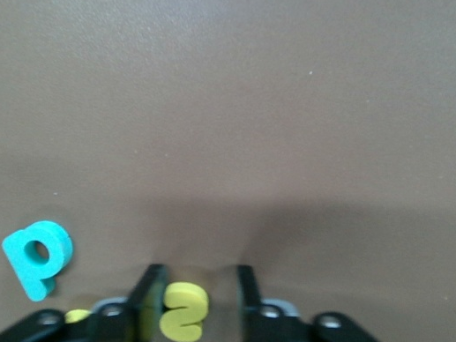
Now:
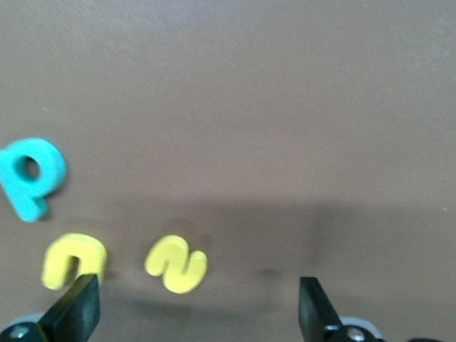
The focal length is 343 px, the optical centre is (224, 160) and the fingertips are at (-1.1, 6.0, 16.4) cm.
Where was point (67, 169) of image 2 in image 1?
[74, 249]
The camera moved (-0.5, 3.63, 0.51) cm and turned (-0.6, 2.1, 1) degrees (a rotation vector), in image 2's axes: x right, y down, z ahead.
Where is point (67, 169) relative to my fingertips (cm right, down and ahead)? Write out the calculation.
Match in image 1: (74, 249)
Lens distortion: small
With the camera's turn undone = (74, 249) rotated by (0.6, -2.1, -1) degrees = (61, 249)
Parallax in y = 249 - 169 = 80 px
Pixels from centre = 249 - 160 = 89 px
Depth = (focal length × move down - pixels from centre × move ahead) / parallax = (343 × 3.63 - 89 × 0.51) / 80 = (1245.09 - 45.39) / 80 = 1199.7 / 80 = 15.0 cm
Right of the camera = (x - centre x) × depth / focal length = (67 - 224) × 15.0 / 343 = -6.9 cm
Down from the camera = (y - centre y) × depth / focal length = (169 - 160) × 15.0 / 343 = 0.4 cm
From the fingertips = (right, down, depth) - fingertips = (-6.9, 0.4, 15.0) - (-1.1, 6.0, 16.4) = (-5.8, -5.6, -1.4) cm
If I closed now, would that point be between the fingertips? no
